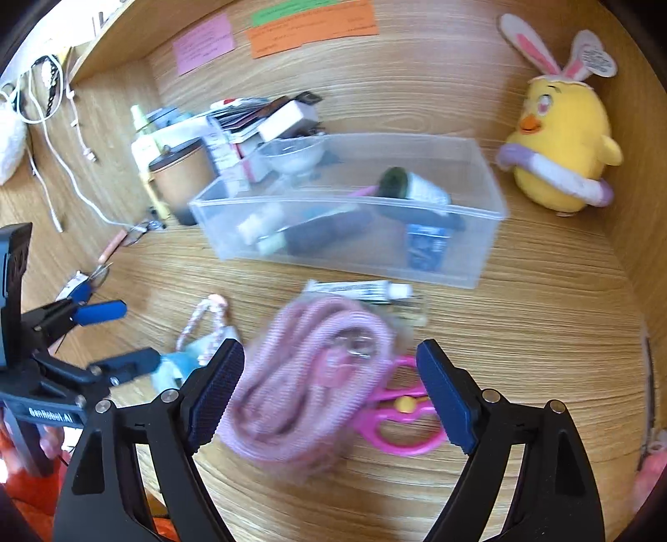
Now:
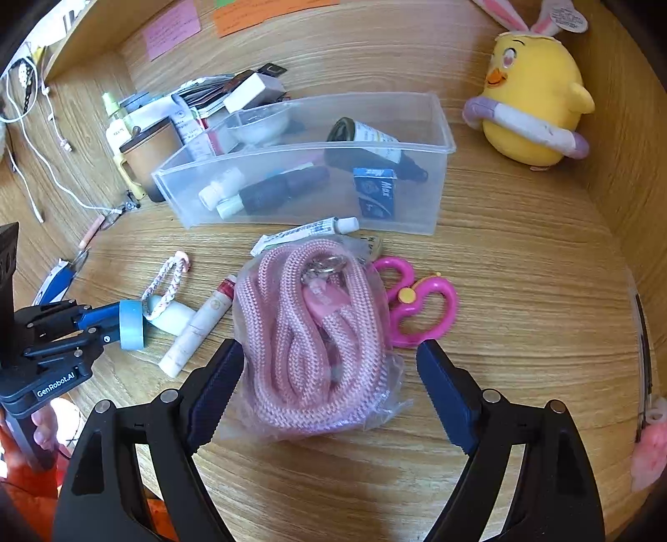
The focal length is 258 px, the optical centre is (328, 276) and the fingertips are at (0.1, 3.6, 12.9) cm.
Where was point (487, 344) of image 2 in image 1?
[520, 394]
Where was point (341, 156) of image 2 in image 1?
[394, 211]
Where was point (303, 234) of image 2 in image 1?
[354, 294]
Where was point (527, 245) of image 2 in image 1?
[553, 297]
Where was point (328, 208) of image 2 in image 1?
[373, 254]
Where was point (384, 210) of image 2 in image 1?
[431, 264]
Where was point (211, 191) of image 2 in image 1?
[250, 226]
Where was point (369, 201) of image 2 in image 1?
[419, 255]
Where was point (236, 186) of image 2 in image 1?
[277, 224]
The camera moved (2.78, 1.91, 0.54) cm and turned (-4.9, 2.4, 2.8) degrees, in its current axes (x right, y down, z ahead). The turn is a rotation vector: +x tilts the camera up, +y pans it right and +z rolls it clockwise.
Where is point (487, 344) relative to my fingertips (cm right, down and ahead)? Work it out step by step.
Match in image 1: (520, 394)
Lens distortion: too large to triangulate
Depth ~ 12.1 cm
Right of the camera ~ 8.9 cm
Down from the camera ~ 3.8 cm
Offset = (right, down, depth) - fingertips = (8.9, 3.8, 12.1) - (0.1, 3.6, 12.9) = (8.8, 0.2, -0.8) cm
Between the fingers? no
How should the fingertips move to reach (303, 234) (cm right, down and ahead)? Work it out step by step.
Match in image 1: (354, 294)
Lens distortion: small
Corrected for the turn = (354, 294) rotated by (4.9, -2.4, -2.8) degrees = (343, 271)
Shift in x = 343 - 303 = 40 px
Pixels from centre = 343 - 328 = 15 px
Depth = (focal length * move right - pixels from centre * move ahead) / shift = (258 * 2.78 - 15 * 0.54) / 40 = (717.24 - 8.1) / 40 = 709.14 / 40 = 17.7 cm
Right of the camera = (x - centre x) * depth / focal length = (303 - 328) * 17.7 / 258 = -1.7 cm
Down from the camera = (y - centre y) * depth / focal length = (234 - 276) * 17.7 / 258 = -2.9 cm
Offset = (right, down, depth) - fingertips = (-1.7, -2.9, 17.7) - (0.1, 3.6, 12.9) = (-1.8, -6.5, 4.8) cm
Between the fingers? no
